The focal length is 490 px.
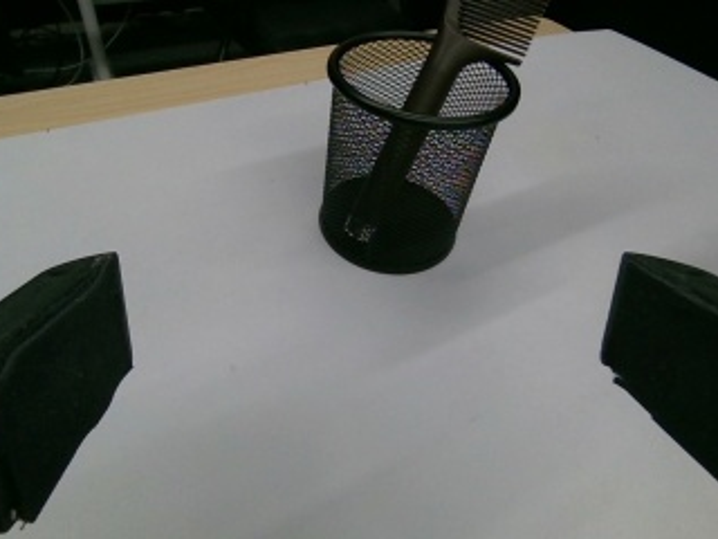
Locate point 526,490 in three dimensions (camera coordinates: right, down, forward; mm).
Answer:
(68, 91, 203)

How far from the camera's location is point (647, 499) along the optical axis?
20.8 centimetres

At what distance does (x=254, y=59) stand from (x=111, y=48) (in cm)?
156.2

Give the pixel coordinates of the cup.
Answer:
(413, 153)

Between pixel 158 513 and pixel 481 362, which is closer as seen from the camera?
pixel 158 513

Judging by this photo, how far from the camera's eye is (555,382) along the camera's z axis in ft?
0.787

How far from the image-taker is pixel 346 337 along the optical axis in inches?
9.52

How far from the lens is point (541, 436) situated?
22.0cm

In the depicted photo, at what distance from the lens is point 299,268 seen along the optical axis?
268 mm

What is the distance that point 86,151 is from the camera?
31.3 centimetres

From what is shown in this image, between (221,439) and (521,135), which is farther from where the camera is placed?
(521,135)

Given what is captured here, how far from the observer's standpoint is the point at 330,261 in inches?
10.81

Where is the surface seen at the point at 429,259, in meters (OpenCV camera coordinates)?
(0.039, -0.006, 0.275)

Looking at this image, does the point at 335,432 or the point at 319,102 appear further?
the point at 319,102

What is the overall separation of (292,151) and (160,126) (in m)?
0.098

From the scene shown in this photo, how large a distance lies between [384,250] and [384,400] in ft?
0.268

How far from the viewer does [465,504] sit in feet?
0.643

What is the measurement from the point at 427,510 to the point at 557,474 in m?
0.060
